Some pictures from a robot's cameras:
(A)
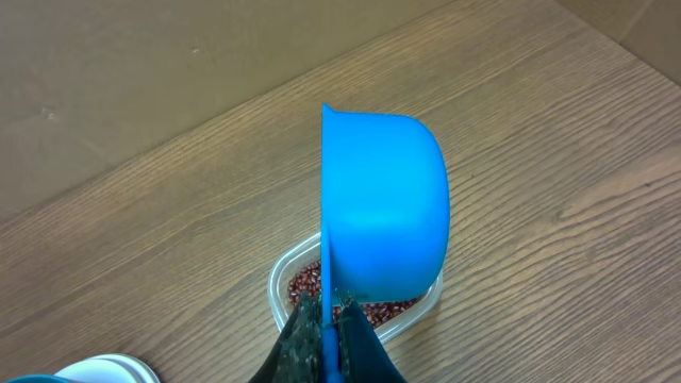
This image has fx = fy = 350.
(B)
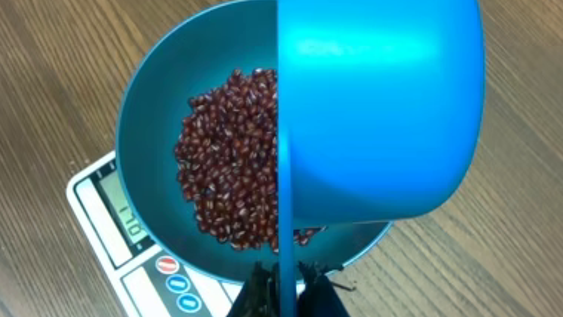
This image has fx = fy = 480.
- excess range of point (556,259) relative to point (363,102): 26.6 centimetres
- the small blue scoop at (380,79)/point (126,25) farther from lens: Point (126,25)
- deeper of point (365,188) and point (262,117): Point (262,117)
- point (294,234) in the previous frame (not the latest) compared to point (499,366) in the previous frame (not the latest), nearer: Point (499,366) in the previous frame (not the latest)
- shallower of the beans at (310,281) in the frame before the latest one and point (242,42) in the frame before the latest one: The beans at (310,281) in the frame before the latest one
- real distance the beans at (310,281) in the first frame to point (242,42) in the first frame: 32.7 centimetres
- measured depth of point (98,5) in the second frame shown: 39.8 centimetres
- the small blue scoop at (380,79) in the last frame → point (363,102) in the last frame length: 0.5 centimetres
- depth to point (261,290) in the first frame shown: 40.4 centimetres
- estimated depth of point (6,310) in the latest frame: 34.0 centimetres
